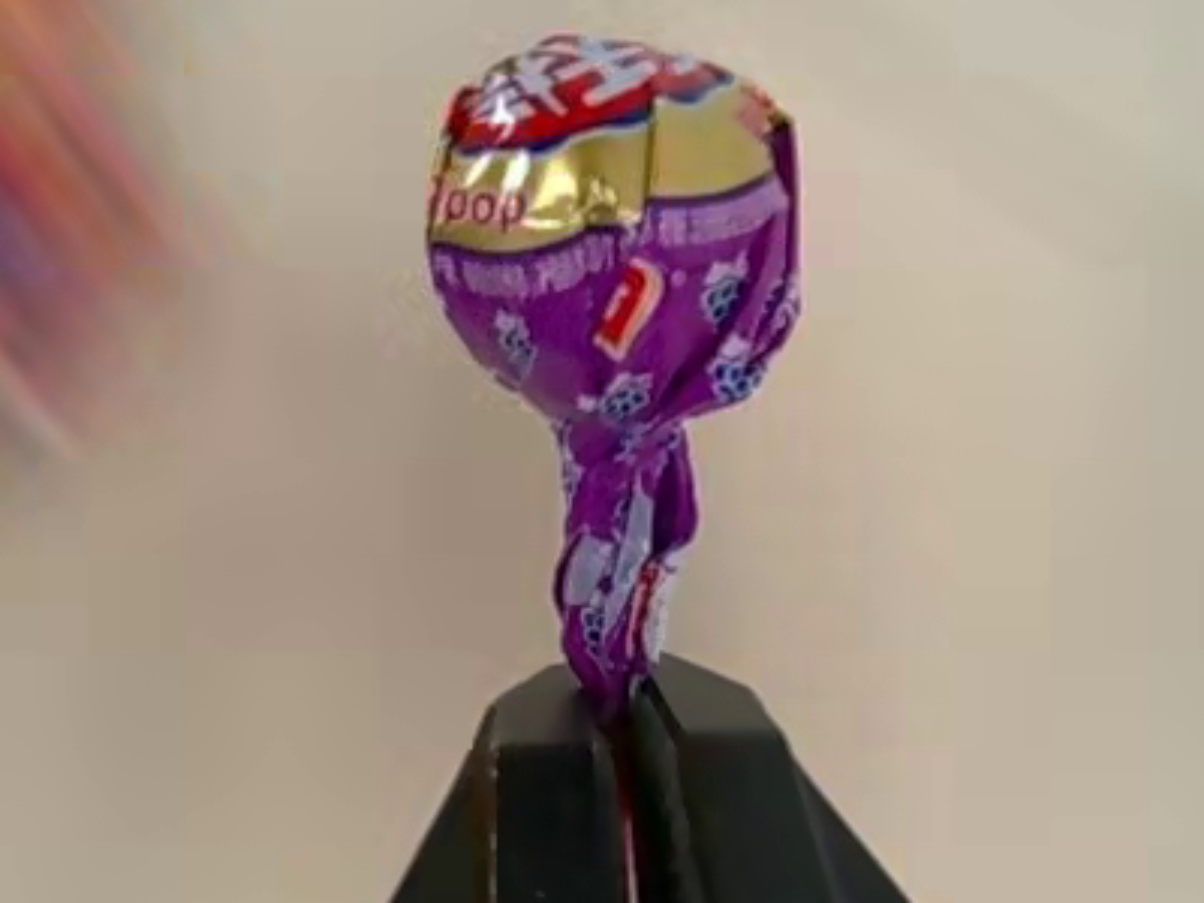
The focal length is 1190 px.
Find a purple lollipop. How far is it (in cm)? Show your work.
Position in the image: (615, 197)
Endpoints: (612, 40), (612, 711)
Size in pixels = 711 - 40 = 671 px
True size ≈ 5.0 cm
Distance = focal length * true size / size in pixels = 1190 * 5.0 / 671 = 8.9 cm
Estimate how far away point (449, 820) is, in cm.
7.5
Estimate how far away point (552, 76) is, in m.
0.09
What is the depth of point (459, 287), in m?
0.09
